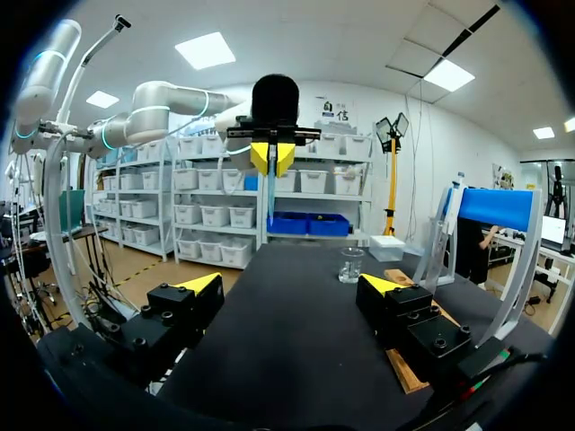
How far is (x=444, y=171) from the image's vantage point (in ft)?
7.415

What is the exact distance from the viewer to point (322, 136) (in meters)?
1.885

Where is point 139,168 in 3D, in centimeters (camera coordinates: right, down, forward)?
(-265.1, -72.5, 247.7)

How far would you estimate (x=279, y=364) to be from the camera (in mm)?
200

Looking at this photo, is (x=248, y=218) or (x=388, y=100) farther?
(x=388, y=100)

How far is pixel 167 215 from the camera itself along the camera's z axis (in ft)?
7.625

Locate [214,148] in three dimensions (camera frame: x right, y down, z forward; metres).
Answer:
(-0.894, -0.712, 1.999)

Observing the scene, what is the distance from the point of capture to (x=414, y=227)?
2.354 metres

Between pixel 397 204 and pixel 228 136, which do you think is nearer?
pixel 228 136

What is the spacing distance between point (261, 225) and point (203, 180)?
86.7 cm

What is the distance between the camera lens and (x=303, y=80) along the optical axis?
7.541 feet

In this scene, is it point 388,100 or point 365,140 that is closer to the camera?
point 365,140

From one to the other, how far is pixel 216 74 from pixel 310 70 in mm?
1337

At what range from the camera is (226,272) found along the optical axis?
204.1 centimetres

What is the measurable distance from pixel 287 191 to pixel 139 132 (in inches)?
65.88

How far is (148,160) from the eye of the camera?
6.608 ft

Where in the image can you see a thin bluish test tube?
(269,193)

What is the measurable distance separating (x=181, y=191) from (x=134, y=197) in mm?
1568
